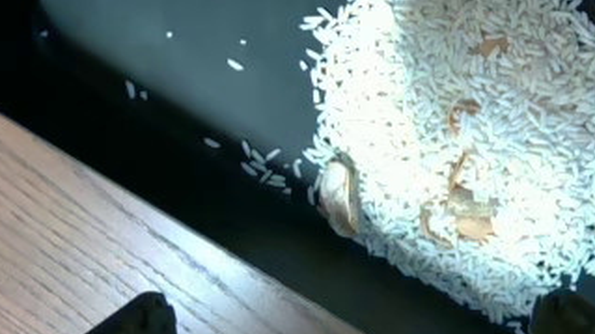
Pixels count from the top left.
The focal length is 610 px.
Is the spot at pixel x=120, y=286 nearer to the point the photo was taken from than the spot at pixel x=489, y=96? (yes/no)
Answer:
no
Compare the depth of the spot at pixel x=38, y=127 and the spot at pixel x=478, y=301; which is closer to the camera?
Answer:
spot at pixel x=38, y=127
At what distance from the camera does the spot at pixel x=538, y=234 appear in cm? Leave out the unit.
Answer:
20.8
